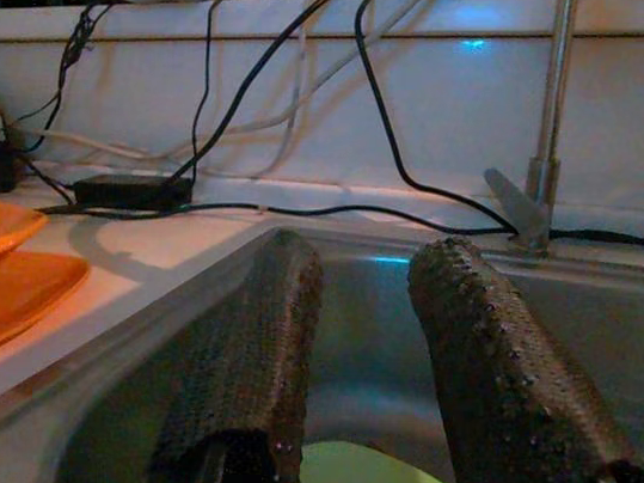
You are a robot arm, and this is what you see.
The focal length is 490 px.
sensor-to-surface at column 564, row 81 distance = 0.394 m.
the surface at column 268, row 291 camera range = 0.079 m.
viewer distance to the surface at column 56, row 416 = 0.237 m.
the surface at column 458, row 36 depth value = 0.453 m.
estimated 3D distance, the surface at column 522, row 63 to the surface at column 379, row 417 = 0.361 m.
